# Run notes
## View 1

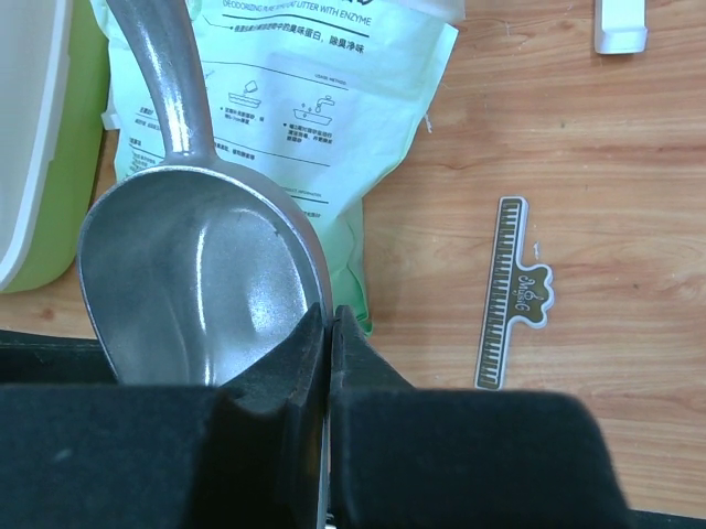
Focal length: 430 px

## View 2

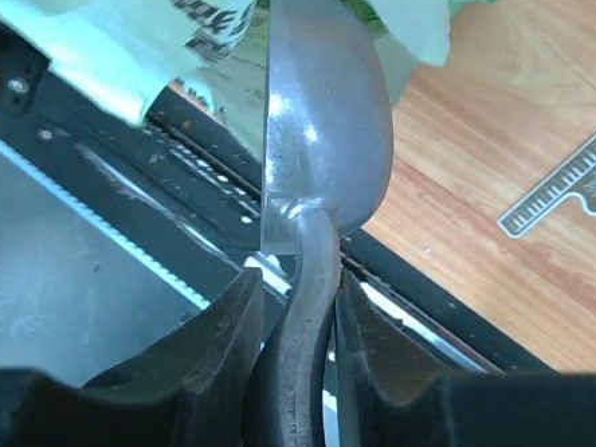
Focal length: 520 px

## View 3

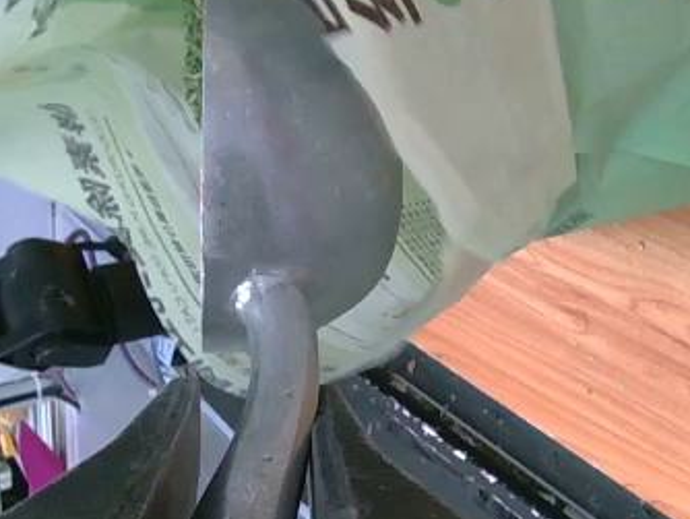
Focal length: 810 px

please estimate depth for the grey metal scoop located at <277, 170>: The camera sees the grey metal scoop located at <277, 170> at a depth of 5.7 inches.
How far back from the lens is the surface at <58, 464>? The camera's distance to the surface at <58, 464> comes out to 39.9 inches.
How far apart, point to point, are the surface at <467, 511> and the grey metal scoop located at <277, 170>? The vector from the surface at <467, 511> to the grey metal scoop located at <277, 170> has a length of 12.1 inches.
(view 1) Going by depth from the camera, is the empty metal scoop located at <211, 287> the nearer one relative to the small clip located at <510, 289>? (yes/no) Yes
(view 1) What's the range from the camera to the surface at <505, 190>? The surface at <505, 190> has a depth from the camera of 13.5 inches.
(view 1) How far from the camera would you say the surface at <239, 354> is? The z-distance from the camera to the surface at <239, 354> is 6.4 inches.
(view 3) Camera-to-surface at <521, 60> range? The depth of the surface at <521, 60> is 7.2 inches.
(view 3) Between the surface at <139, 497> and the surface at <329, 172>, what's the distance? The vector from the surface at <139, 497> to the surface at <329, 172> has a length of 3.0 inches.
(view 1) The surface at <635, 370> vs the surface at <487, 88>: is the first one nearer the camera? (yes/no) Yes
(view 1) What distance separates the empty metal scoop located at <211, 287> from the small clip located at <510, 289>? The direct distance between the empty metal scoop located at <211, 287> and the small clip located at <510, 289> works out to 9.2 inches.
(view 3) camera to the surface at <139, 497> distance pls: The camera sees the surface at <139, 497> at a depth of 3.5 inches.
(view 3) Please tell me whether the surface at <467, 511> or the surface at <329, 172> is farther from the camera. Out of the surface at <467, 511> and the surface at <329, 172>, the one further from the camera is the surface at <467, 511>.
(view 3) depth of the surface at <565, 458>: The range from the camera to the surface at <565, 458> is 14.2 inches.
